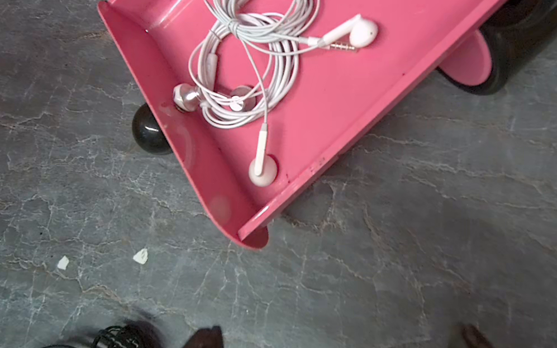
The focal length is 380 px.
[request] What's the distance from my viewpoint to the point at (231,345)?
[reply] The depth is 21.8 centimeters.
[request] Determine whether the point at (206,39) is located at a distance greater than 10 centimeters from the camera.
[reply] yes
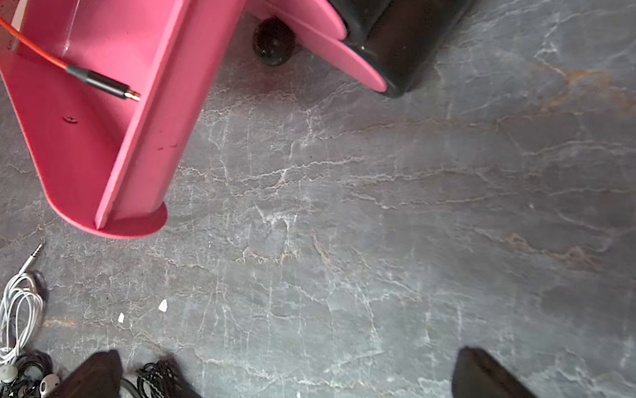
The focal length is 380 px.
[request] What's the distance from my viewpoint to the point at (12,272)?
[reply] The depth is 40.3 centimeters.
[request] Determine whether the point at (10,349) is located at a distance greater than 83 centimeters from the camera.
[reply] no
